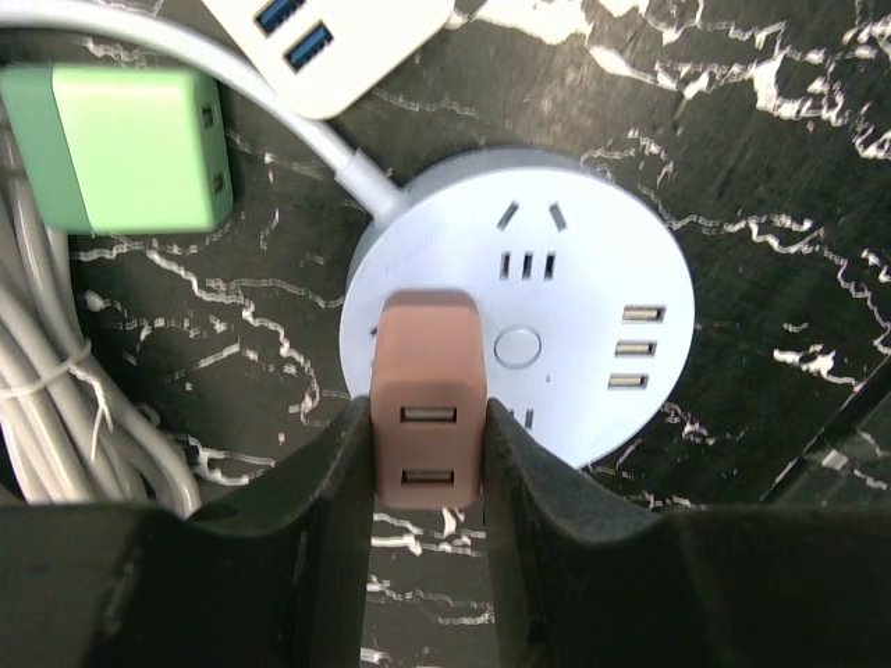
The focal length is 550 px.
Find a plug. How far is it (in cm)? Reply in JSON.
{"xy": [428, 395], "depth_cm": 11.9}
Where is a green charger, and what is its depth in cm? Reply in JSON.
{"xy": [121, 146], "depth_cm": 13.5}
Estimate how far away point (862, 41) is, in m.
0.156
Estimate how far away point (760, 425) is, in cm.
22.2
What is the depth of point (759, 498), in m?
0.242
